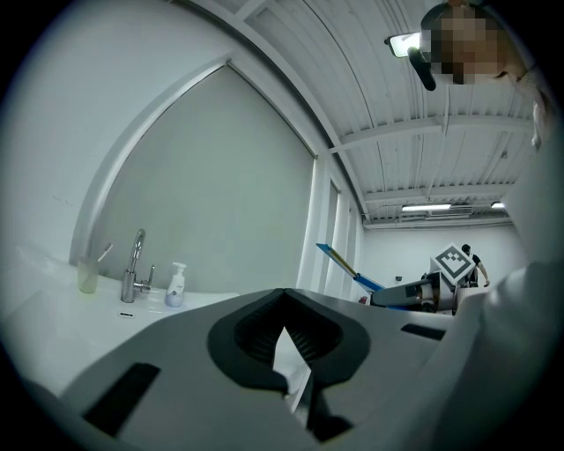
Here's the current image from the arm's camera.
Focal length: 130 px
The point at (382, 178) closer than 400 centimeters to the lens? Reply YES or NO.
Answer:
YES
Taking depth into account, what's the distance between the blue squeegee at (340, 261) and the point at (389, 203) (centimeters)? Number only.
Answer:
366.0
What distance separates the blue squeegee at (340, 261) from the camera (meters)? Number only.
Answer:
0.193
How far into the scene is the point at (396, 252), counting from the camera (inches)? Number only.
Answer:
119.8
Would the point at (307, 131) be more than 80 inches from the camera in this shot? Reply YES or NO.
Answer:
NO
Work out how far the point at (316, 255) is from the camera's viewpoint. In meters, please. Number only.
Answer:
1.339
